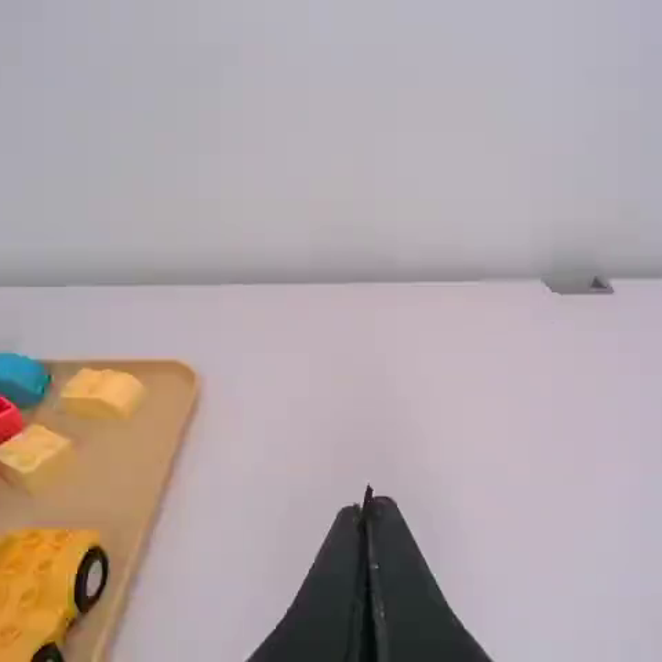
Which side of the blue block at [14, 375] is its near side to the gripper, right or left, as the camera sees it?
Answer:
Right
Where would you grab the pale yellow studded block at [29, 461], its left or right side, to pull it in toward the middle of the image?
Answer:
Right
